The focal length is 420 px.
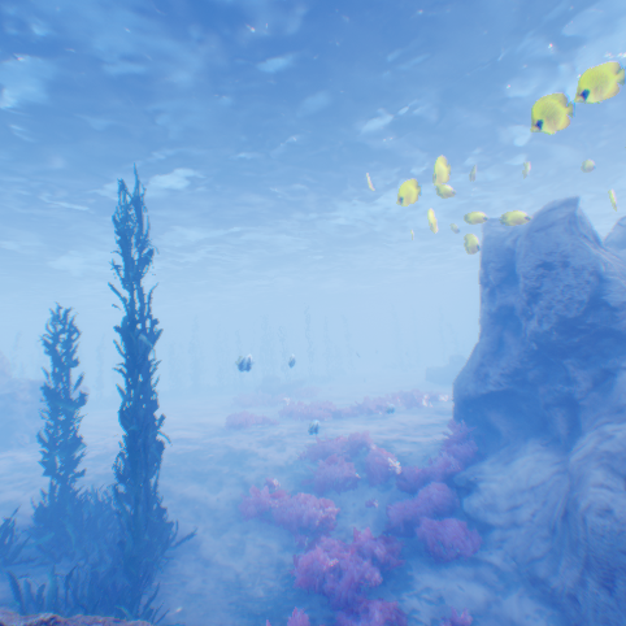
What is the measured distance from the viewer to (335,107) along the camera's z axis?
16.0 m

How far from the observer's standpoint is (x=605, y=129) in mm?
20932

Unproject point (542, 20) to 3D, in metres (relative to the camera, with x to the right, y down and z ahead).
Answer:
(7.04, -9.10, 12.74)

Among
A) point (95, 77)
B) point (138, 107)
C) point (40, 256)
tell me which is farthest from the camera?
point (40, 256)

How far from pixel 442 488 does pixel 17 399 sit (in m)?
20.0

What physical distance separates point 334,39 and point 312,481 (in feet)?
44.3

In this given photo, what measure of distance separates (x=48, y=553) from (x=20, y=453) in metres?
11.4

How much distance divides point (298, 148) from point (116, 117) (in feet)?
26.3

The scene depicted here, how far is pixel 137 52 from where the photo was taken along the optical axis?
460 inches

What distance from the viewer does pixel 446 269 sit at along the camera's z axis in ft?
193

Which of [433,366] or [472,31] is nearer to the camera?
[472,31]

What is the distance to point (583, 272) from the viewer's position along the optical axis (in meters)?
9.45

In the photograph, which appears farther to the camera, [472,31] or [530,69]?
[530,69]

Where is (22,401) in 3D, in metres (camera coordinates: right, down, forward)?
(-14.62, 4.41, 20.16)

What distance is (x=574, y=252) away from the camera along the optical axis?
961 centimetres

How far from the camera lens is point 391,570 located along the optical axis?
31.1ft

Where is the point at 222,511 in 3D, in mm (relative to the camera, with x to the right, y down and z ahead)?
(-2624, 5556, 12131)

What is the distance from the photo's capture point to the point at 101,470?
561 inches

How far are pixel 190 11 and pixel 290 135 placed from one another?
301 inches

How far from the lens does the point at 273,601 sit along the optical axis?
28.4 ft

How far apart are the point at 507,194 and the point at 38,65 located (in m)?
28.0

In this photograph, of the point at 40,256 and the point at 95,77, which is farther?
the point at 40,256

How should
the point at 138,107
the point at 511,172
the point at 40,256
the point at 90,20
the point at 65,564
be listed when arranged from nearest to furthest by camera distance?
the point at 65,564, the point at 90,20, the point at 138,107, the point at 511,172, the point at 40,256
